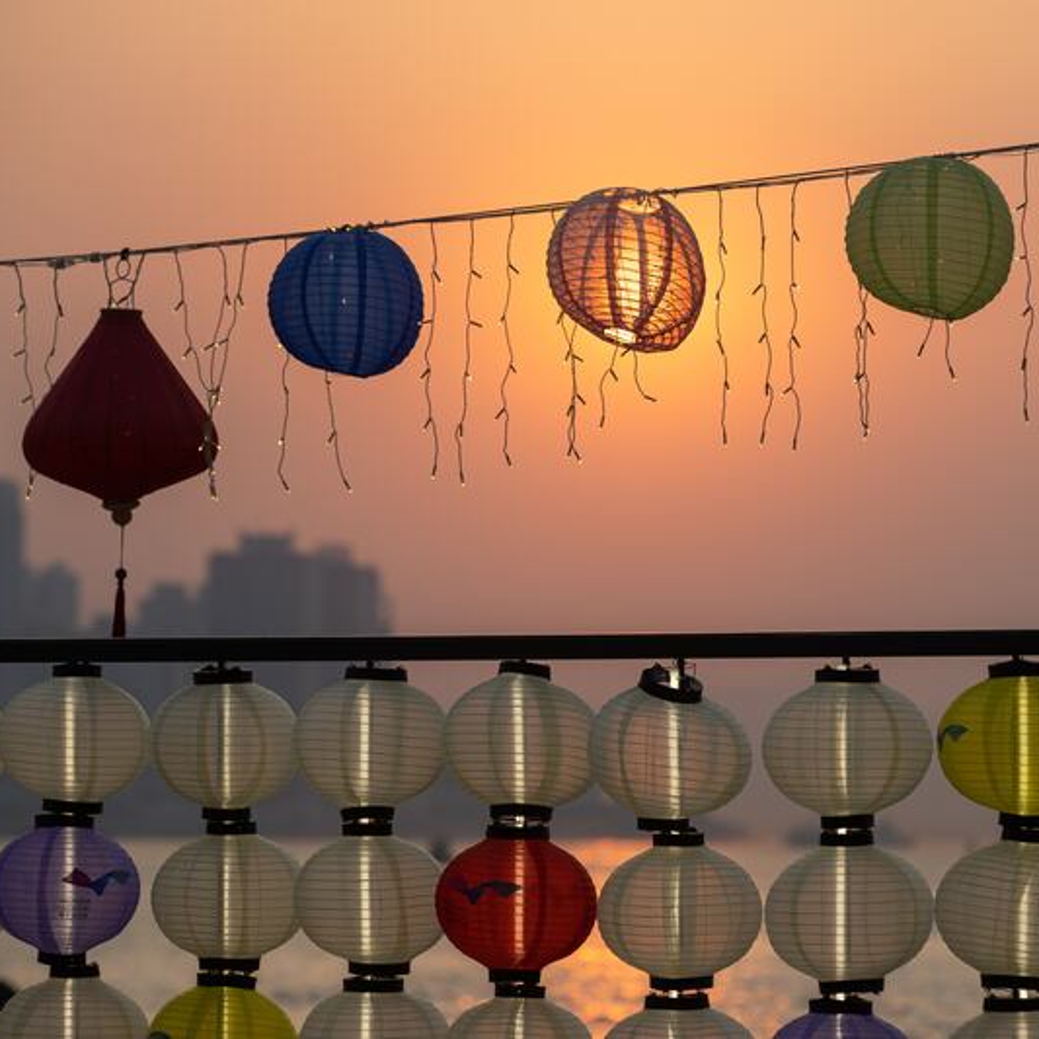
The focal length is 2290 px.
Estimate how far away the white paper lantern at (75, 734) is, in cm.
474.2
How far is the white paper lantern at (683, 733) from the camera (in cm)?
426.2
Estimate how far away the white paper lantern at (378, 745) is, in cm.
448.8
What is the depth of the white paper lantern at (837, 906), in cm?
416.4
